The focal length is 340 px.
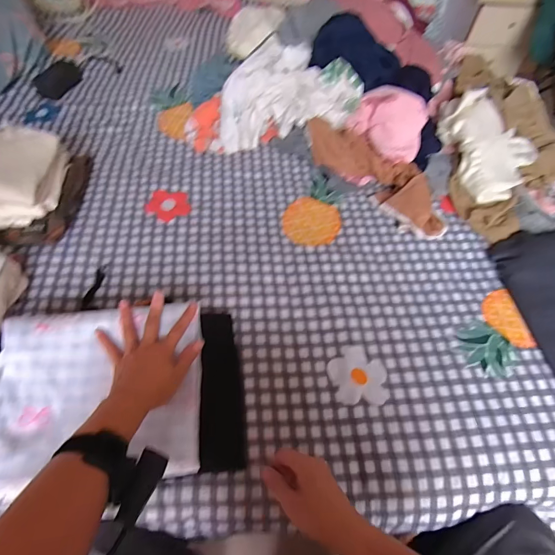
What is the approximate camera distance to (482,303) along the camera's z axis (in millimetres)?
619

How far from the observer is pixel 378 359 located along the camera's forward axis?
543mm

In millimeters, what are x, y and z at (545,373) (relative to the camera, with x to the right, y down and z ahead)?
(423, 152, 540)

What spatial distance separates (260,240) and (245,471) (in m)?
0.394

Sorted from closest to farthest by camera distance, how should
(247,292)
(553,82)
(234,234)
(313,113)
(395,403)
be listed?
(395,403) < (247,292) < (234,234) < (313,113) < (553,82)

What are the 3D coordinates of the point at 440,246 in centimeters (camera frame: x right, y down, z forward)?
(32.8, -6.3, 68.9)

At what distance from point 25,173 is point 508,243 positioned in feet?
2.939

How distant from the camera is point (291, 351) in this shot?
0.550m

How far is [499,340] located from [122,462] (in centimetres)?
57.8

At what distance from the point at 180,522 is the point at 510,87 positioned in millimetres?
1150

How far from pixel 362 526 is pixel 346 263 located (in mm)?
413

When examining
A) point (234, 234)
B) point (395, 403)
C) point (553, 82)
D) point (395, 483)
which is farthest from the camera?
point (553, 82)

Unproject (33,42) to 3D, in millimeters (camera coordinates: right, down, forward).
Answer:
(-692, -665, 968)

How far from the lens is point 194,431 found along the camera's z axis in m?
0.444

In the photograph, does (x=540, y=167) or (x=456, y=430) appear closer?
(x=456, y=430)

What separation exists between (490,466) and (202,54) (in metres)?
1.232

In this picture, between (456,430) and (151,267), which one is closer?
(456,430)

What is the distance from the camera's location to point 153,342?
18.35 inches

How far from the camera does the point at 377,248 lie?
0.677 meters

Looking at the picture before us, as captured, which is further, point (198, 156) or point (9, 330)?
point (198, 156)

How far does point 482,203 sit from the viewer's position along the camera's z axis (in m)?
0.725

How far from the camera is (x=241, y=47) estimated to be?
76.7cm

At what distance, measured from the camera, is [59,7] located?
1206mm
